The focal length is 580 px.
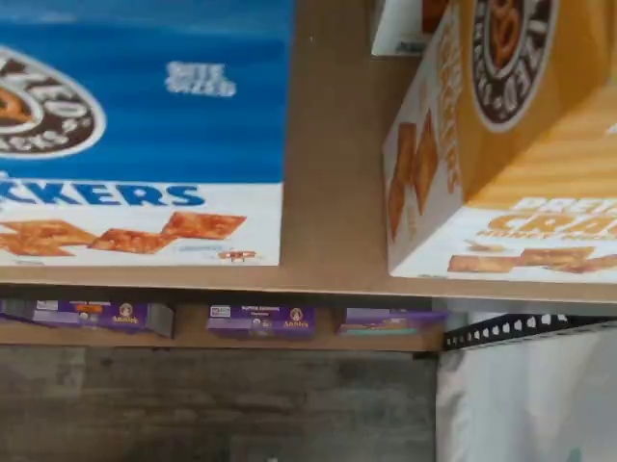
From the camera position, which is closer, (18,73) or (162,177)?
(18,73)

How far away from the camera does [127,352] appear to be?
3.295ft

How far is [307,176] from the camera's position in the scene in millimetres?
318

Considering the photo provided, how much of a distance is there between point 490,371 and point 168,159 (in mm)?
877

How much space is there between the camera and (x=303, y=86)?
0.329 m

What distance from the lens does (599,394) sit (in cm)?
71.6

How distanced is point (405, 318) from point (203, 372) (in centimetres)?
40.6

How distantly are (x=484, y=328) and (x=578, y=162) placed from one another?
651mm

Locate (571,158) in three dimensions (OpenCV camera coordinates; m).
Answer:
(0.060, -0.020, 0.137)

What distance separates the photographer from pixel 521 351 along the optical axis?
3.157 feet

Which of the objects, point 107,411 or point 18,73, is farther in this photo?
point 107,411

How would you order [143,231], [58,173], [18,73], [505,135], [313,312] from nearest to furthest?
[18,73] < [505,135] < [58,173] < [143,231] < [313,312]

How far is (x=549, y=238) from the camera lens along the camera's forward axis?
21.0 centimetres

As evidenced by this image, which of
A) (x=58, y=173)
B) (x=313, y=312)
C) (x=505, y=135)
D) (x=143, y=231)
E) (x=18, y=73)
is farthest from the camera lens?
(x=313, y=312)

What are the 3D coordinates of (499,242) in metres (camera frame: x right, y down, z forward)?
(0.068, 0.000, 0.217)

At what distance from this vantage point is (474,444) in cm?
93.0

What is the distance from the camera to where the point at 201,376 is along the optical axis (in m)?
1.001

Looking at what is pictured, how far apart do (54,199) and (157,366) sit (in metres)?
0.863

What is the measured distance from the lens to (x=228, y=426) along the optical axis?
98.4 cm

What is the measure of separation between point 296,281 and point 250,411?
0.743 metres

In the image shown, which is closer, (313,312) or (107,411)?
(313,312)

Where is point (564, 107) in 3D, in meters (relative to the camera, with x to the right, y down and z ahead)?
(0.049, -0.027, 0.116)

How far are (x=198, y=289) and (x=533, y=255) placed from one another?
170mm
